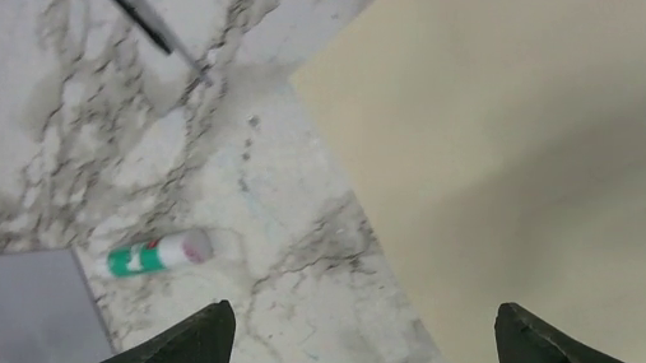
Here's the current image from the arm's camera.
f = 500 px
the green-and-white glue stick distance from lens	10.9 inches
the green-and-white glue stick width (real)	0.7 inches
